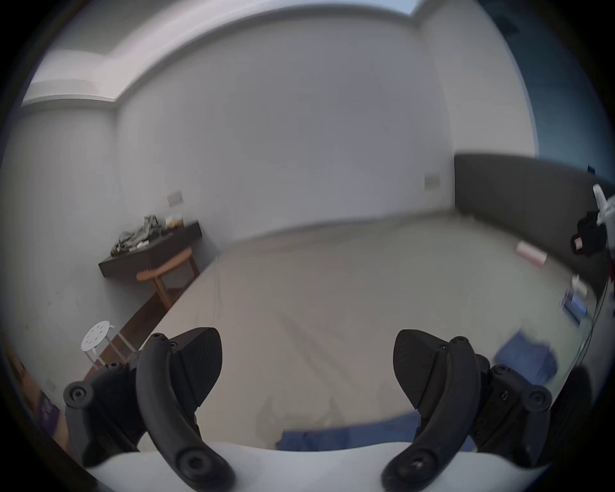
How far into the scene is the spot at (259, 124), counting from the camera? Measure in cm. around 110.0 cm
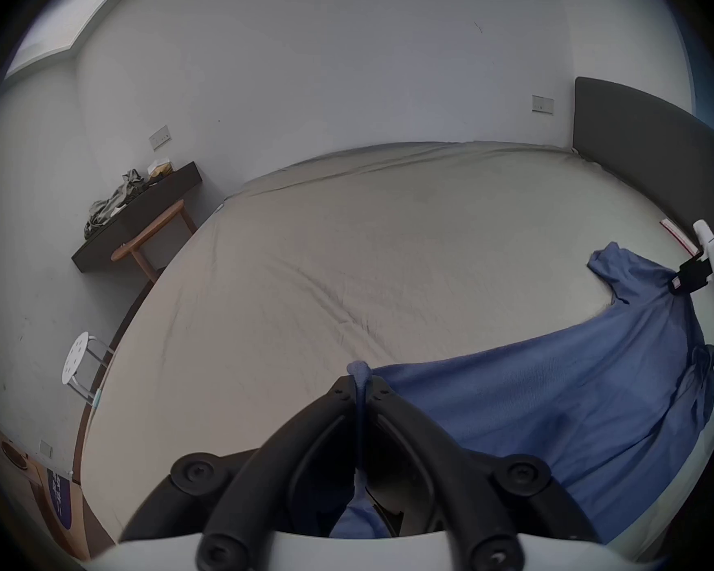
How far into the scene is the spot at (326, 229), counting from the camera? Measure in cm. around 52.2 cm
